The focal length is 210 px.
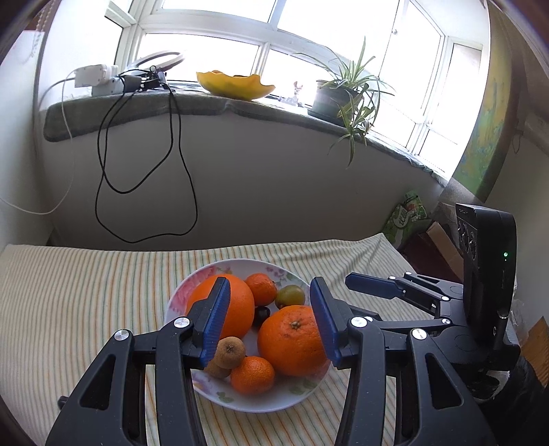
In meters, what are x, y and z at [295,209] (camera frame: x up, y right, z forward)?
(0.051, 0.071, 0.598)

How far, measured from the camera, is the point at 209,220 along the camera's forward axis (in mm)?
519

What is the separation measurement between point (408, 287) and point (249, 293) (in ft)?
0.497

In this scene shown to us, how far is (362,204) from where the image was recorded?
689 mm

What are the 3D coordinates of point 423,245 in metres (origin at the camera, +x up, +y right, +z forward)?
(-0.073, 0.612, 0.681)

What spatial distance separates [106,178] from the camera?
0.328 metres

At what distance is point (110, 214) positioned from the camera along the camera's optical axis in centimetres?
39.4

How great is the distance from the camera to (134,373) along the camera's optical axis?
52 mm

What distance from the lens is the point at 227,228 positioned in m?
0.557

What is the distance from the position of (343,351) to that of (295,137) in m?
0.466

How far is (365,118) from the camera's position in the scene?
370 millimetres

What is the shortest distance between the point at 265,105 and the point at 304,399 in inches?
19.54

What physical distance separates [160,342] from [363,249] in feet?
1.315

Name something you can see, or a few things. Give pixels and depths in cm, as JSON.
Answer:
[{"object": "yellow bowl", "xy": [235, 85], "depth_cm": 35.5}, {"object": "potted plant", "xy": [340, 100], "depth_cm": 42.1}, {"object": "dark cherry", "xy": [261, 313], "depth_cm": 21.8}, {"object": "white floral plate", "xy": [240, 401], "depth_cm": 13.1}]

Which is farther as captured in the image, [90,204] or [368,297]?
[90,204]

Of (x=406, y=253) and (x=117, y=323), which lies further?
(x=406, y=253)

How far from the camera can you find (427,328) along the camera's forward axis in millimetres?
96

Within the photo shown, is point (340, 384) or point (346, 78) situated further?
point (346, 78)
